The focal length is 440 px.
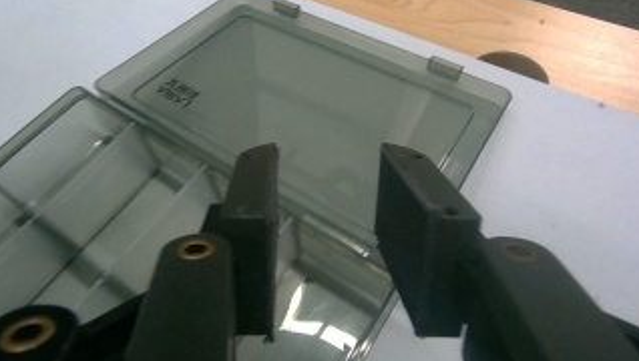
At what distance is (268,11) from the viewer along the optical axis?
312mm

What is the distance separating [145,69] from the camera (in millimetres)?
285

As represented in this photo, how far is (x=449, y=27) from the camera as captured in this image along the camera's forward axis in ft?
1.062

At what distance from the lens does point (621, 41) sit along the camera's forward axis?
0.310 meters

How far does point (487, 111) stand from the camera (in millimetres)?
256

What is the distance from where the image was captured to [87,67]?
0.293 m

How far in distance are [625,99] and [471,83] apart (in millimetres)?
101

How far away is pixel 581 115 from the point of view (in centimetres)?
25.3

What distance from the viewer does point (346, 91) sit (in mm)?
269

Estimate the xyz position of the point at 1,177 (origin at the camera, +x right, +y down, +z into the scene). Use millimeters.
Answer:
(-160, -1, 207)

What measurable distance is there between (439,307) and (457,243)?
0.013m

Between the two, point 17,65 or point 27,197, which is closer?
point 27,197

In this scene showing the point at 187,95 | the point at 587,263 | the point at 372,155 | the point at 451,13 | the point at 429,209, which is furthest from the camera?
the point at 451,13

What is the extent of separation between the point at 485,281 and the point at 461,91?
8.50 inches

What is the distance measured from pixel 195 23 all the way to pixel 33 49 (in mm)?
125

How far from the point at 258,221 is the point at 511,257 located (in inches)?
1.66

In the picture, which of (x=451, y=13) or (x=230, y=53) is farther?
(x=451, y=13)

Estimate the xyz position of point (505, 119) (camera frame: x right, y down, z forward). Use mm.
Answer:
(105, -35, 254)

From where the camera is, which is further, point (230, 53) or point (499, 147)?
point (230, 53)

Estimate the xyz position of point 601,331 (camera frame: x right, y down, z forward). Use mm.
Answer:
(35, 19, 57)

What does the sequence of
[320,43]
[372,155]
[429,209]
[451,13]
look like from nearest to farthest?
[429,209], [372,155], [320,43], [451,13]

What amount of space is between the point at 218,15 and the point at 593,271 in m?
0.278

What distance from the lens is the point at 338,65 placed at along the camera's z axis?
0.920 feet
